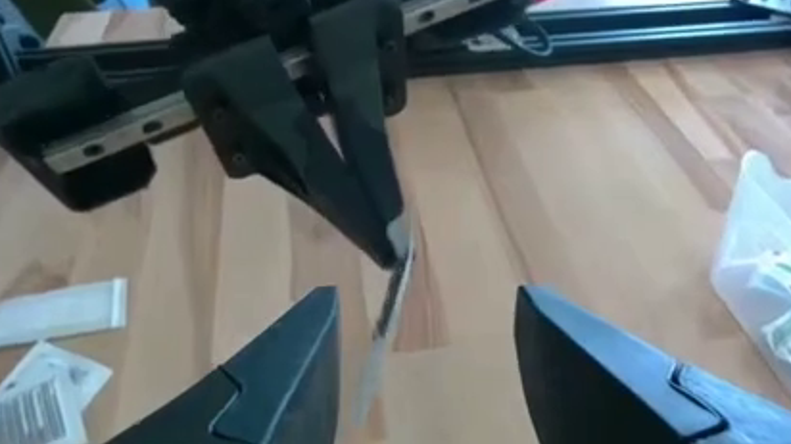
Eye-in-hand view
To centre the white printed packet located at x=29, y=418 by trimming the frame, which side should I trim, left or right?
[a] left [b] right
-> [b]
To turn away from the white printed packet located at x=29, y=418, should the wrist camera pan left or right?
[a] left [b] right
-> [b]
